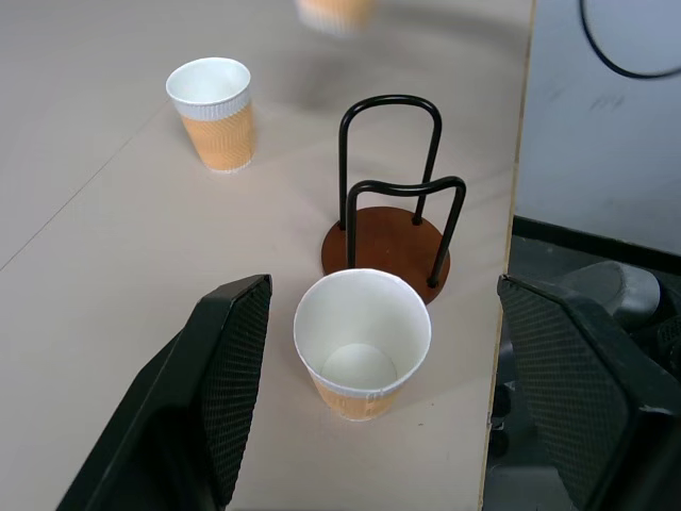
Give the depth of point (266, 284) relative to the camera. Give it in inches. Around 4.0in.
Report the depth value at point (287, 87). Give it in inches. Around 19.2in.
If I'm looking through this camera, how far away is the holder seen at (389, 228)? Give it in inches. Around 14.0in.
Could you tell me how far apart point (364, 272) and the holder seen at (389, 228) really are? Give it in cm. Around 12.4cm.
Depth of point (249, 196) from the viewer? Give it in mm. Around 390mm.
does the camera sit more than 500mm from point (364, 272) No.
